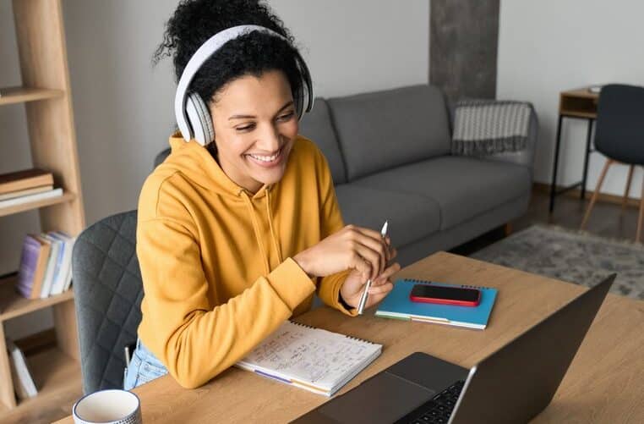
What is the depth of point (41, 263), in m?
2.365
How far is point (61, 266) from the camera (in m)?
2.416
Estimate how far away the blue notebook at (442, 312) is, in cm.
131.2
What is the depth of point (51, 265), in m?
2.396
